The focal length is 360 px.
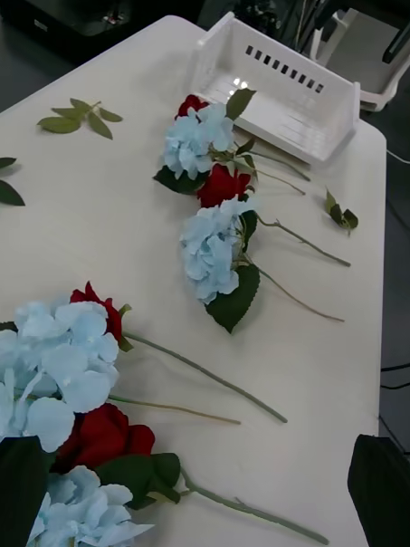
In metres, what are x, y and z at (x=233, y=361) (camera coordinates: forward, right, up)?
(0.467, 0.037, -0.116)

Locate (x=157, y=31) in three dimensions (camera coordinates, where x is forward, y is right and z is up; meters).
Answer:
(0.920, -0.124, 0.640)

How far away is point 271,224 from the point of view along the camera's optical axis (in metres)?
0.621

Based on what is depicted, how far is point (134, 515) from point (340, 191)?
715 millimetres

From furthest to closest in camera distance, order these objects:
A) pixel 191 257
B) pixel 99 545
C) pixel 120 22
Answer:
1. pixel 120 22
2. pixel 191 257
3. pixel 99 545

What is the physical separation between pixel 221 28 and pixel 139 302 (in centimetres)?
66.8

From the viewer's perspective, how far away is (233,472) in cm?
39.2

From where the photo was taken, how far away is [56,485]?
28.0 centimetres

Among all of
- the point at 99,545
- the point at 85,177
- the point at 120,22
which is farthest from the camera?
the point at 120,22

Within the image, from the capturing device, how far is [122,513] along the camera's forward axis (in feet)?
0.869

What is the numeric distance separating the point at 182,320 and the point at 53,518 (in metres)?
0.265

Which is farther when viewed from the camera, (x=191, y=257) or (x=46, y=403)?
(x=191, y=257)

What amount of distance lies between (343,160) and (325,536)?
770 millimetres

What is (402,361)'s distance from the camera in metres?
1.683

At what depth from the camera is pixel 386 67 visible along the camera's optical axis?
1.920 m

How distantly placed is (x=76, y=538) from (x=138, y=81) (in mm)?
788

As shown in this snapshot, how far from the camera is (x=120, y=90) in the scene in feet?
2.352

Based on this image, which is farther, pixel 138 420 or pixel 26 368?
pixel 138 420

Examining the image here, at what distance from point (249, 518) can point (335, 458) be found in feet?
0.451

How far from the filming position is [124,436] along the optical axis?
0.331m

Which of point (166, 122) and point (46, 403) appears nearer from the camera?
point (46, 403)

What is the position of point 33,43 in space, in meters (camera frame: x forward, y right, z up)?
(2.026, -1.000, 1.350)

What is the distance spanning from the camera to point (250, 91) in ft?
1.876
